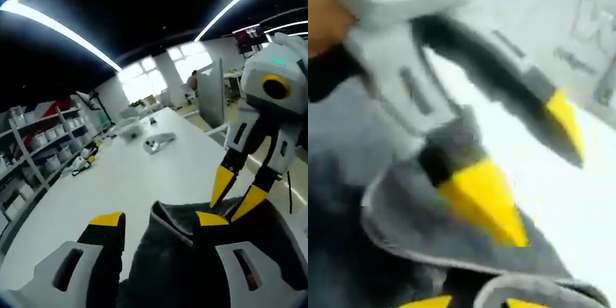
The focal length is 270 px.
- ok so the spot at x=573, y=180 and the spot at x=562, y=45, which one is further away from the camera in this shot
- the spot at x=562, y=45
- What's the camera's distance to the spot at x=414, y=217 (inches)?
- about 7.5 in
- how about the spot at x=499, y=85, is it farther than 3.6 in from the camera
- yes
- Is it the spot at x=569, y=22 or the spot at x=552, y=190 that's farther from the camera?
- the spot at x=569, y=22
